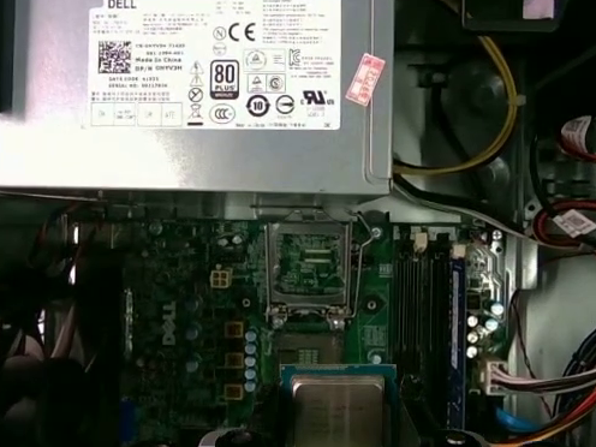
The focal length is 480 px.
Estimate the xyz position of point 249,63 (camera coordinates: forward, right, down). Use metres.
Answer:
(0.145, -0.015, -0.049)

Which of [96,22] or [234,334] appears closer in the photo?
[96,22]

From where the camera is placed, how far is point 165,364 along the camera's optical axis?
28.9 cm

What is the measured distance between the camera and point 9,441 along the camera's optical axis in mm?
163

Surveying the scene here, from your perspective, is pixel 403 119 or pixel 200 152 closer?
pixel 200 152

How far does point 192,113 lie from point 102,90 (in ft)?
0.094

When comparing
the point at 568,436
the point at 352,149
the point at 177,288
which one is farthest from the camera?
the point at 177,288

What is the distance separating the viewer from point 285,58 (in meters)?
0.144

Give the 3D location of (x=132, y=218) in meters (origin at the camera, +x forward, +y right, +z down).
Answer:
(0.294, -0.101, -0.003)

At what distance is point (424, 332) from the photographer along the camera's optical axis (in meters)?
0.280

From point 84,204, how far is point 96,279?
1.69 inches

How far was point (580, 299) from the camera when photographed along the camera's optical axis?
29.6cm

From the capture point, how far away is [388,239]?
0.933 ft

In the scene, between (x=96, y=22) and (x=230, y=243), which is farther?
(x=230, y=243)

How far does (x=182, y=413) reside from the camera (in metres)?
0.289

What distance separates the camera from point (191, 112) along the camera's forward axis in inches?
5.73

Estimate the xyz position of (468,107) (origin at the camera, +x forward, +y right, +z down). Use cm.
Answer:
(29.4, 10.6, -7.3)

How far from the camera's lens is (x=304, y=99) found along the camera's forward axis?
144 mm

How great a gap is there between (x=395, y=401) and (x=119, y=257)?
0.177m

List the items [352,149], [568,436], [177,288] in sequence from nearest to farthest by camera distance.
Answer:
1. [352,149]
2. [568,436]
3. [177,288]

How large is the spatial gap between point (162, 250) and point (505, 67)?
21.0 centimetres
